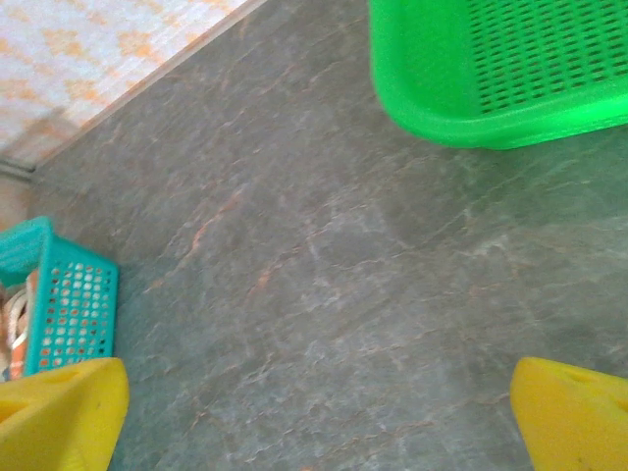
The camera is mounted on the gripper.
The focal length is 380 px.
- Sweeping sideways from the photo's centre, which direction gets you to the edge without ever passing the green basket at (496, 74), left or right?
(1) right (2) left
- (2) left
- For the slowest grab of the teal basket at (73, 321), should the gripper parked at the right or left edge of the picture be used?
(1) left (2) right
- (2) right
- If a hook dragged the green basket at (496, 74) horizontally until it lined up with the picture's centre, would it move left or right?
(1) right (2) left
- (2) left
